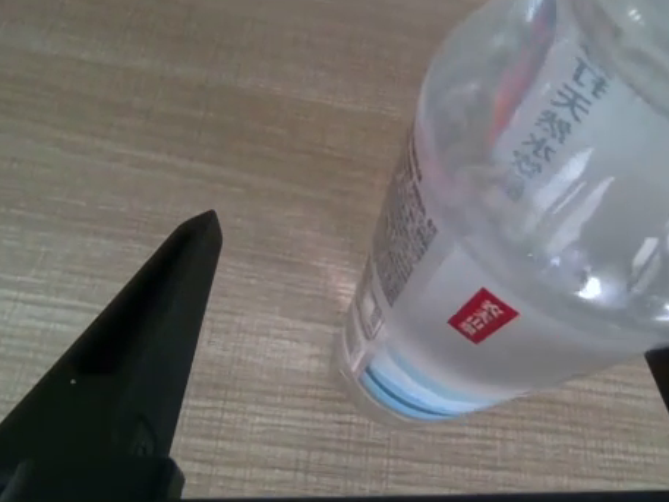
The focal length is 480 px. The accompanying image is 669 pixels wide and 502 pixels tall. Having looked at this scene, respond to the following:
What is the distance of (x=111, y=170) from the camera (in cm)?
22.0

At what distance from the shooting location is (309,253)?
0.715 feet

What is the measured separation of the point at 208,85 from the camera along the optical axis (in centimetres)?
24.4

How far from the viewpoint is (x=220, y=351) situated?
19.7 cm

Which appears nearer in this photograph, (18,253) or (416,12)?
(18,253)

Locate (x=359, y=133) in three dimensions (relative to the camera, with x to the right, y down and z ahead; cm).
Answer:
(1.3, -6.0, 24.6)

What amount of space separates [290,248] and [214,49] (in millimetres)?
118

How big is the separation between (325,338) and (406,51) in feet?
0.565

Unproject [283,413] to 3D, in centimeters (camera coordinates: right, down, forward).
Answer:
(-2.0, 6.5, 19.1)

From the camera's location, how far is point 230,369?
7.67 inches

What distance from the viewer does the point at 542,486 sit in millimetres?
193

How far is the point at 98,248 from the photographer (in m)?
0.206

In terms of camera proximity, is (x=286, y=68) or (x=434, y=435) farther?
(x=286, y=68)

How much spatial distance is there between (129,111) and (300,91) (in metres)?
0.083

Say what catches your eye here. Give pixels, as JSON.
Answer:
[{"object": "clear water bottle", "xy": [530, 221]}]

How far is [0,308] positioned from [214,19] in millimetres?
174

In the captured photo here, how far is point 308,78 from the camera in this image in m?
0.254
